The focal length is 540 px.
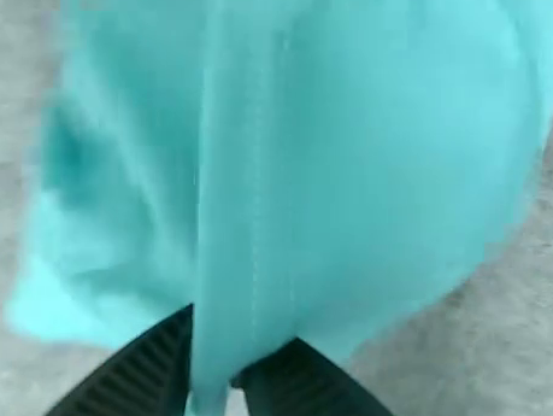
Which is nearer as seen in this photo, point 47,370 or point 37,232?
point 37,232

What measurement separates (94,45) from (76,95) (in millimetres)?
18

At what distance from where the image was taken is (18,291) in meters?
0.214

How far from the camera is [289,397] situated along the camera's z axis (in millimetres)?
101

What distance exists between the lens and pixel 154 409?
0.095m

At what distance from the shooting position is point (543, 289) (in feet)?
0.705

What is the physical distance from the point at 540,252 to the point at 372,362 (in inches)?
3.03

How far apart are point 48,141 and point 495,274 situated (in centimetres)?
17.2

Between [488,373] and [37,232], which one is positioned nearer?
[37,232]

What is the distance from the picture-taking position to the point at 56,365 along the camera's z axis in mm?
224

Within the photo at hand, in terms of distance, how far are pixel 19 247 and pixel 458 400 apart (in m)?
0.189

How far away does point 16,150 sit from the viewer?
0.652 feet

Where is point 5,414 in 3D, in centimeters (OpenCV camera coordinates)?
(-11.8, 9.0, 23.1)

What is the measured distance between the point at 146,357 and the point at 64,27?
4.88 inches

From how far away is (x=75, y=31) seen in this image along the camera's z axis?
175 millimetres

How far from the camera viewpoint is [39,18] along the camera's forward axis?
0.184 metres

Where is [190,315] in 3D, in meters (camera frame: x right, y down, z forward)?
(-0.020, 0.026, 0.129)

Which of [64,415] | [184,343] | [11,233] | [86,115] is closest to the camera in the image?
[64,415]

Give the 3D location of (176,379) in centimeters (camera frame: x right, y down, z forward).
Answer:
(-2.0, 3.4, 10.5)

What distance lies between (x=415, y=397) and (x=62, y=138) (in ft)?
0.564

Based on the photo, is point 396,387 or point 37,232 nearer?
point 37,232

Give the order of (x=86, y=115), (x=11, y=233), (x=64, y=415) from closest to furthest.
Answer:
(x=64, y=415), (x=86, y=115), (x=11, y=233)

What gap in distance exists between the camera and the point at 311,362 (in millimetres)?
111
